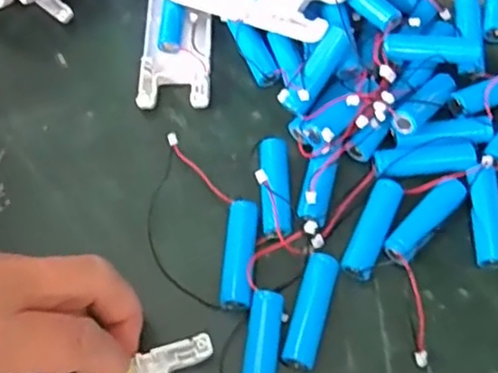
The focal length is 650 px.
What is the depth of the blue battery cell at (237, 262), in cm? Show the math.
Endpoints: (244, 199), (234, 308)
Physical span ~ 5.2 cm
Span in pixels = sqrt((244 - 234)**2 + (308 - 199)**2) = 109 px
Depth = focal length * physical span / span in pixels = 650 * 5.2 / 109 = 31.0 cm
